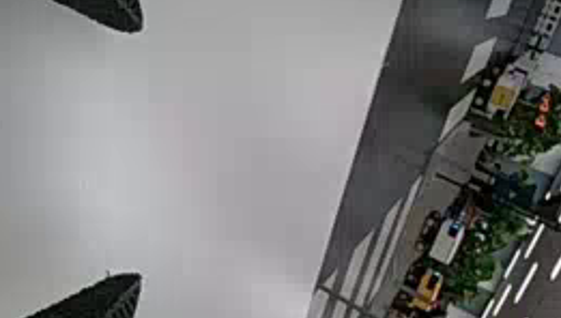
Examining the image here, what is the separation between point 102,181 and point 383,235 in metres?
5.442

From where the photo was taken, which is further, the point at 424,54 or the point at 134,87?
the point at 424,54

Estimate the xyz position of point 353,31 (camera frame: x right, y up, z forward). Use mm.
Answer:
(74, 129, 463)

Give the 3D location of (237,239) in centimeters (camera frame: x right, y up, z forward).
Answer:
(-3.9, -7.6, 44.6)

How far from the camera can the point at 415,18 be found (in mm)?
3311

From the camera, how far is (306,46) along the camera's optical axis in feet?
1.310

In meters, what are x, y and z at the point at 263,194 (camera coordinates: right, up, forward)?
(-0.015, -0.034, 0.449)

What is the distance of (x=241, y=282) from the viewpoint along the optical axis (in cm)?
49.5

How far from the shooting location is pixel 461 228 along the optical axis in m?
7.638

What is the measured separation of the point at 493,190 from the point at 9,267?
958.8 centimetres

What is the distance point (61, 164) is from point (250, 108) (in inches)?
6.11

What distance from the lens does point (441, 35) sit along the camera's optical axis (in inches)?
162.49

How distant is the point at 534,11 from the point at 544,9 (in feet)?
3.325

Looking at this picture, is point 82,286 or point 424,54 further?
point 424,54

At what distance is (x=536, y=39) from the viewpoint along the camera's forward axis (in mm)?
9804

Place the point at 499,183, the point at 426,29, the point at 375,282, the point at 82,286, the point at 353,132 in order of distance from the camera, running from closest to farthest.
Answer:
the point at 82,286
the point at 353,132
the point at 426,29
the point at 375,282
the point at 499,183

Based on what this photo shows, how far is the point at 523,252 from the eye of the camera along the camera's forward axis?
377.43 inches

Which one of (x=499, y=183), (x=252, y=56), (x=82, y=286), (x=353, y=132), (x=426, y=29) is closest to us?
(x=82, y=286)

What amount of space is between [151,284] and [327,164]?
0.881 feet

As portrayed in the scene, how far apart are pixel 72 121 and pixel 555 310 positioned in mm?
7859

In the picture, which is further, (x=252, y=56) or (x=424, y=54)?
(x=424, y=54)

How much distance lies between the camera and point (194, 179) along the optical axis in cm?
34.4

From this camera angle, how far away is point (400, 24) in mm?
3109
